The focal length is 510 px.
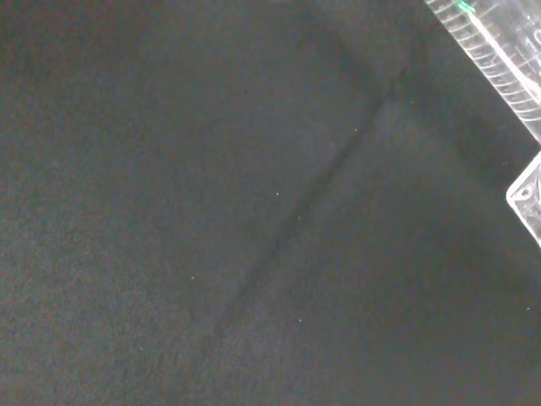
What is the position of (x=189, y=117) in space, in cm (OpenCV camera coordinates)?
(-4.3, -4.4, 26.7)

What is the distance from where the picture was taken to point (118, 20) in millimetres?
249

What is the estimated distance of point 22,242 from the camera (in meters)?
0.243

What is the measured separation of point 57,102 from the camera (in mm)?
243

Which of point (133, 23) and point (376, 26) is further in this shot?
point (376, 26)

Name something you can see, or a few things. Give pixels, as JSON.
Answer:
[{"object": "graduated cylinder", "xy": [499, 68]}]

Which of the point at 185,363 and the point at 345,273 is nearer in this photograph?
the point at 185,363

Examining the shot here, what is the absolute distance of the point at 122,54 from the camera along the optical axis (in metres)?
0.251

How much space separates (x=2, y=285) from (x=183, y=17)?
0.155 meters

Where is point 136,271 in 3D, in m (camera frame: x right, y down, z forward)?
(-0.070, 0.034, 0.265)

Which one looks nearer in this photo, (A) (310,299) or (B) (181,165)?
(B) (181,165)

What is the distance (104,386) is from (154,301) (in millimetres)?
49

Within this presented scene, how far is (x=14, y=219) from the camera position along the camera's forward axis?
24.1cm

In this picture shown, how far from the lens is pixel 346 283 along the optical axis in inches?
12.39

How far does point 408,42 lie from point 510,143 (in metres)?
0.105

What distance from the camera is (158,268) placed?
0.269m

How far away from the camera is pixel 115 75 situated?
9.89 inches

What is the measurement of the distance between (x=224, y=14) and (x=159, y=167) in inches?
3.37
